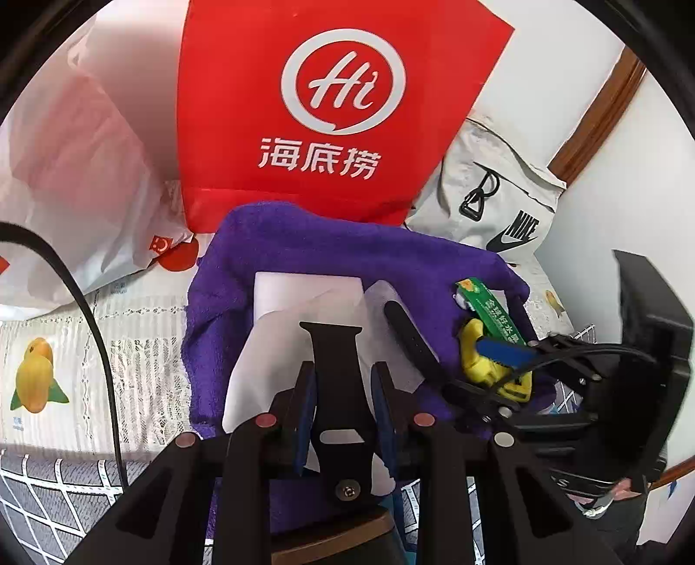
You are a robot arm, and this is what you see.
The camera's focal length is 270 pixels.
### Give me the depth of the thin white mask pouch at (301,334).
Options: 199 millimeters | 139 millimeters
139 millimeters

### From where the camera stands, is point (173,271) or point (135,409) closer?
Options: point (173,271) | point (135,409)
point (135,409)

### Which one is closer up, point (188,275) or point (117,254)?
Options: point (188,275) | point (117,254)
point (117,254)

### Find the distance between point (183,298) and the camera.
Options: 188 millimeters | 400 millimeters
188 millimeters

### Is the gap between the camera and point (364,516) smaller than 220 millimeters?
Options: No | Yes
Yes

### Quick check: how far is the thin white mask pouch at (301,334) from point (135,409)?
Options: 65 millimeters | 136 millimeters | 31 millimeters | 15 millimeters
136 millimeters

### Estimate depth: point (160,252).
Options: 87 millimeters | 191 millimeters
191 millimeters

